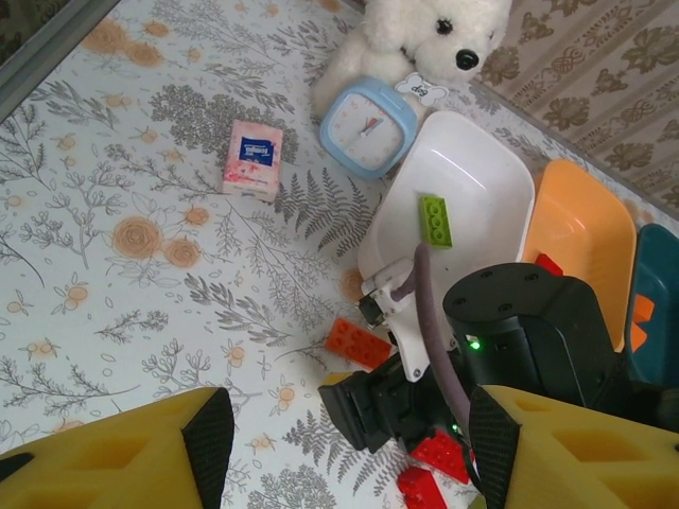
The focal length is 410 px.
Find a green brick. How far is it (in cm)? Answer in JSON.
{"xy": [433, 220], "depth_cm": 48.0}
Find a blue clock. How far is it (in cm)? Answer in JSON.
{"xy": [366, 127], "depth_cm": 43.4}
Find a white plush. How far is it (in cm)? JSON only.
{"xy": [413, 32], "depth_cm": 36.8}
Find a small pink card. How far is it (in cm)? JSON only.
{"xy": [251, 159], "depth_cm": 40.2}
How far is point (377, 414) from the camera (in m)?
0.297
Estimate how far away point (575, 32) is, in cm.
54.9
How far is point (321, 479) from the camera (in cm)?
36.0
